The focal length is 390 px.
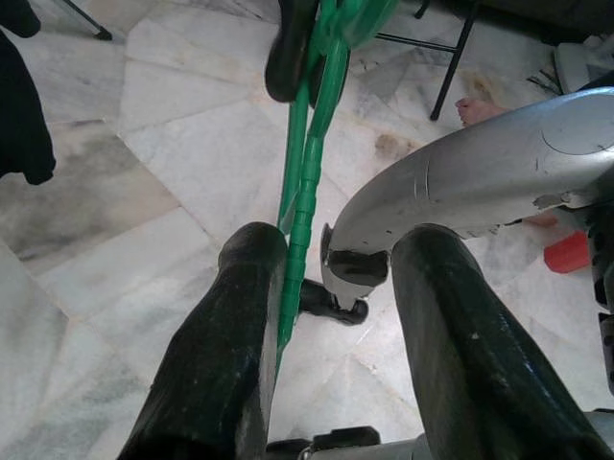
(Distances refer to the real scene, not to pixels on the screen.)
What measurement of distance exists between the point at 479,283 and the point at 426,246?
0.016 meters

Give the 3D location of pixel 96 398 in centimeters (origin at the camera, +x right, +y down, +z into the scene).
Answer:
(-36.4, 28.8, 65.8)

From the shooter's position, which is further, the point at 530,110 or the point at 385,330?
the point at 385,330

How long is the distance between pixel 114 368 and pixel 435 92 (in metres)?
1.080

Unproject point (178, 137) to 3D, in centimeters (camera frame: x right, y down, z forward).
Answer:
(-29.9, -22.1, 89.3)

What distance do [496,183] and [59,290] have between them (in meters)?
0.759

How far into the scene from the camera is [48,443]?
623 millimetres

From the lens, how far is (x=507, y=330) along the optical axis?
6.4 centimetres

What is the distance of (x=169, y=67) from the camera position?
964 mm

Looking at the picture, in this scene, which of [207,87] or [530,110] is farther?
[207,87]

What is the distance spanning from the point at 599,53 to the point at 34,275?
1.755 meters

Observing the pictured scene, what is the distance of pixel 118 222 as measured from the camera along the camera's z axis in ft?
2.581

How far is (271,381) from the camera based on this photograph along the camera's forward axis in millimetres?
70

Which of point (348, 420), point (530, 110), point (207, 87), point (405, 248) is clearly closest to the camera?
point (405, 248)

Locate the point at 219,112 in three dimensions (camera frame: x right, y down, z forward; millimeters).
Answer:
(-216, -295, 942)

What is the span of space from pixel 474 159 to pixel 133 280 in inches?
26.33

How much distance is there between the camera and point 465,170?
29.2 centimetres

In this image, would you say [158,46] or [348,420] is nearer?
[348,420]

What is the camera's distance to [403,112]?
3.512 ft

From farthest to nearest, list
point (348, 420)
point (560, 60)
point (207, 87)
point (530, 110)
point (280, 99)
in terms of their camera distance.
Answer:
point (560, 60)
point (207, 87)
point (348, 420)
point (530, 110)
point (280, 99)

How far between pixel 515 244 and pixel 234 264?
42.06 inches

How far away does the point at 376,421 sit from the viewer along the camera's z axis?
0.723 meters

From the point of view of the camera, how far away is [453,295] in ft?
0.231
